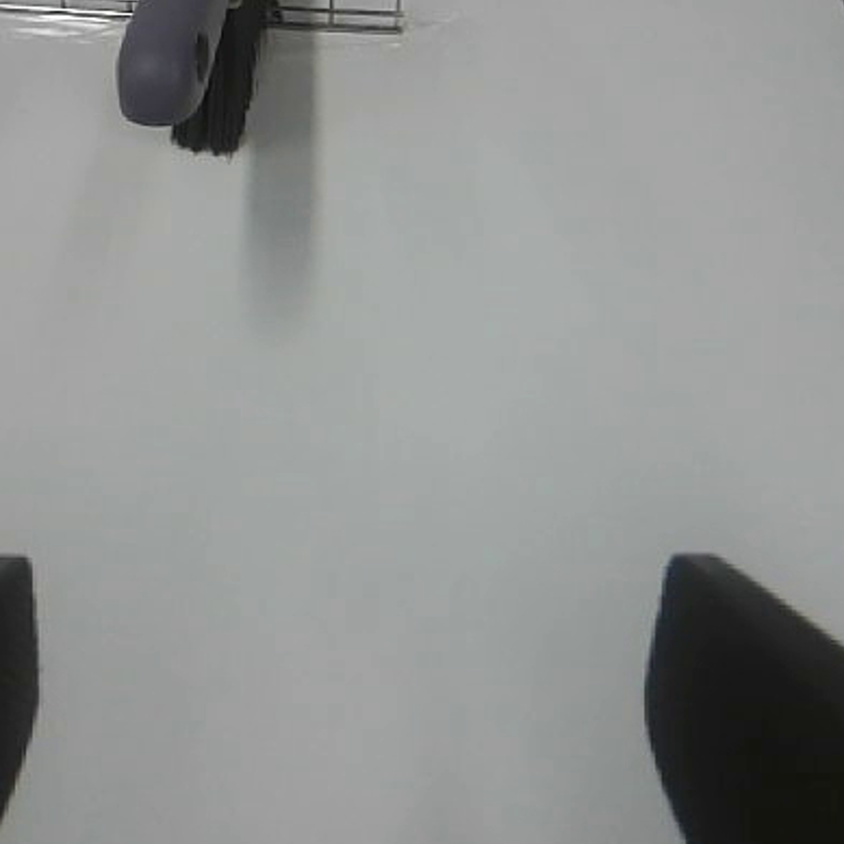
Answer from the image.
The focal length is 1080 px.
Along the gripper's pointing direction, how far is the fingertip plane from the brush at (187, 3) (inches)? Number only. -> 11.7
Across and up/down, how far is the brush at (187, 3) from where the TCP is pointing (inches)? Number only. Positive means right and up. -> -1.9, 2.0
